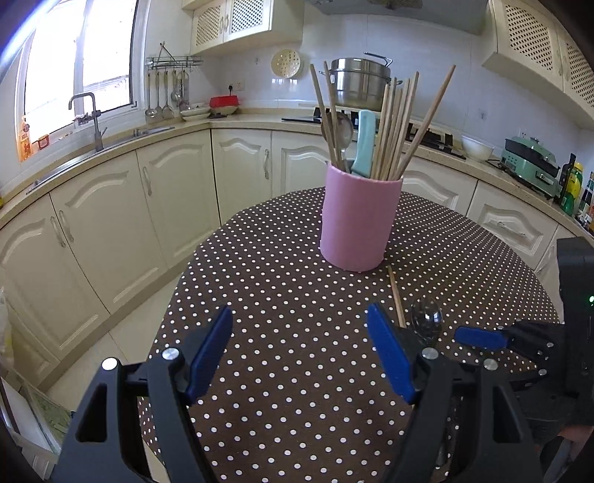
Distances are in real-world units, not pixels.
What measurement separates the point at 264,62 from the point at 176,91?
63.4 centimetres

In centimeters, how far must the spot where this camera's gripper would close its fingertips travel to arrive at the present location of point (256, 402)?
8.2

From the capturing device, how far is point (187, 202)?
105.9cm

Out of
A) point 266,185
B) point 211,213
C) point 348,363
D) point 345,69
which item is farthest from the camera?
point 211,213

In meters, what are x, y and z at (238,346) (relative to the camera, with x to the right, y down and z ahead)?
(-0.050, 0.082, 0.172)

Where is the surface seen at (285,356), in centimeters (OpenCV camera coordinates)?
(-1.0, 8.7, 16.8)

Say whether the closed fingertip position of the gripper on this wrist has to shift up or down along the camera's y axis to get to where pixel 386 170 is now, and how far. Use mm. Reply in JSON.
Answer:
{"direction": "up", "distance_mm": 114}

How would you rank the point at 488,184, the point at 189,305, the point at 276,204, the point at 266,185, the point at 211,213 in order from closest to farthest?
the point at 189,305 → the point at 276,204 → the point at 488,184 → the point at 266,185 → the point at 211,213

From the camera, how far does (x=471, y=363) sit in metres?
0.15

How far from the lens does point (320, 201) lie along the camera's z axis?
0.40 metres

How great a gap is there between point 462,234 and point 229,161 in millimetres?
1039

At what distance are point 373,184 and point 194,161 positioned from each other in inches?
42.03

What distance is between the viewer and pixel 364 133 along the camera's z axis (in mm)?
239

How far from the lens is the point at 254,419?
12.3cm

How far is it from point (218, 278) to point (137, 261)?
3.088ft

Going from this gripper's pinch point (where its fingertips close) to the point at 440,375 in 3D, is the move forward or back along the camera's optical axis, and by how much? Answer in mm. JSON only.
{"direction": "back", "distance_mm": 74}

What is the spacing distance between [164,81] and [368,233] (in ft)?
5.38

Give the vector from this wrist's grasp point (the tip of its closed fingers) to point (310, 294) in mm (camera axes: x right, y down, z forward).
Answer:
(13, 12, 93)

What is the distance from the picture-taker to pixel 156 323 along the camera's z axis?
908 millimetres

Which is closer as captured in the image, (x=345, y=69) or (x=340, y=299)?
(x=340, y=299)

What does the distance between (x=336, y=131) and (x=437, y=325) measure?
0.741 feet

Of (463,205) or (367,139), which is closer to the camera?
(367,139)

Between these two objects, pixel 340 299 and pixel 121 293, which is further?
pixel 121 293

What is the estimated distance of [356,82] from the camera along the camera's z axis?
2.360 ft

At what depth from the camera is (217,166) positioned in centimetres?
110.3

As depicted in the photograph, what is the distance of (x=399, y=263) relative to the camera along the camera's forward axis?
0.27 meters

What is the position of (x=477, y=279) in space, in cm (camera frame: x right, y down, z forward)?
(25.1, 4.4, 24.3)
